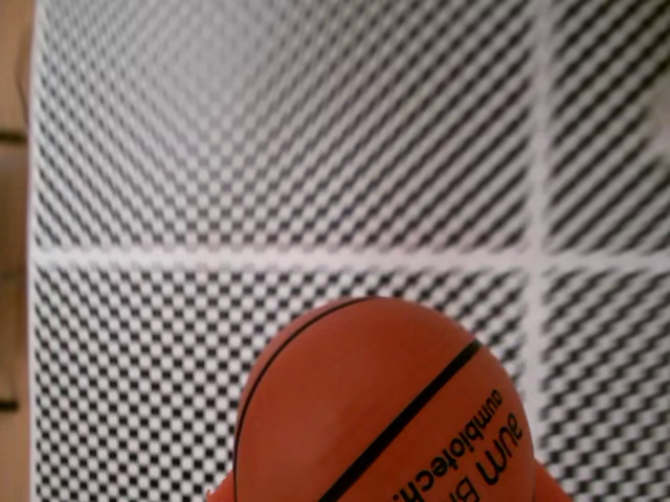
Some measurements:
range to the point at <223, 462>: 19.1 cm
the point at <314, 96> to the point at <128, 132> straight line: 10.2 cm
the point at <227, 341> to the point at <223, 462> straight line: 6.4 cm
camera-to-point at <99, 45> distance: 19.9 cm
Euclidean distance the point at <99, 45> to the point at <612, 76>: 26.1 cm
